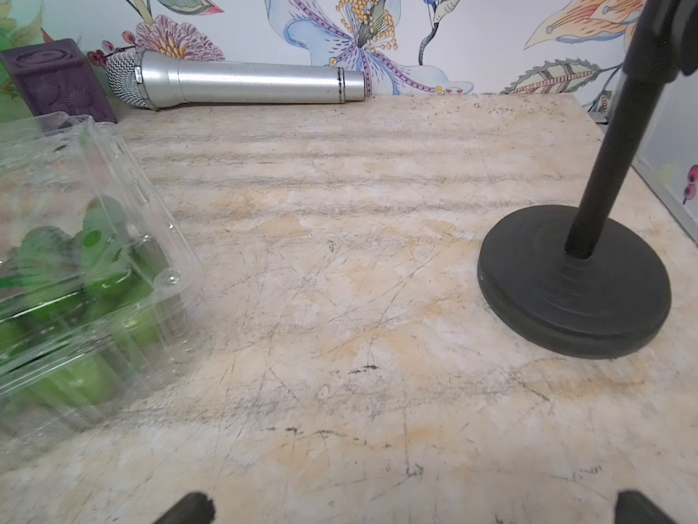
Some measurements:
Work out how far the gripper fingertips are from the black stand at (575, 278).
Estimated at 18.7 cm.
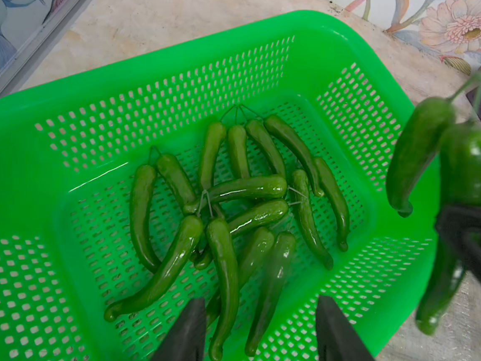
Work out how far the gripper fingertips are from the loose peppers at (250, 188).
Estimated at 18.1 cm.
